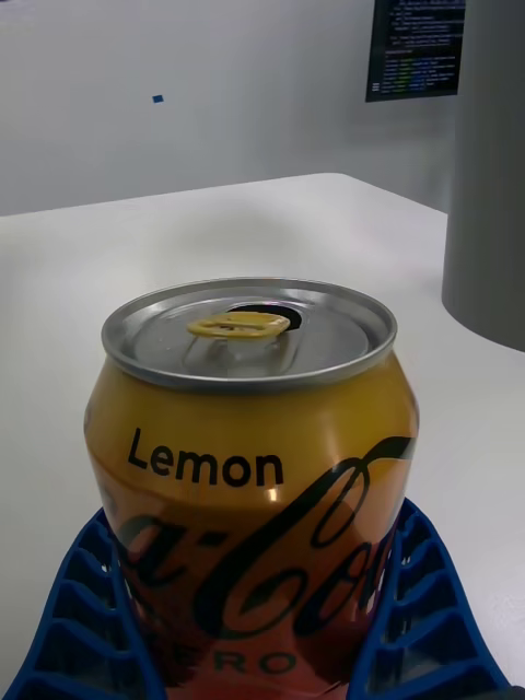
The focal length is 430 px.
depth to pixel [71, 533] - 19 centimeters
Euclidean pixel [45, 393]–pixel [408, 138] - 182 centimeters
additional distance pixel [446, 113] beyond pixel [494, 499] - 149 centimeters
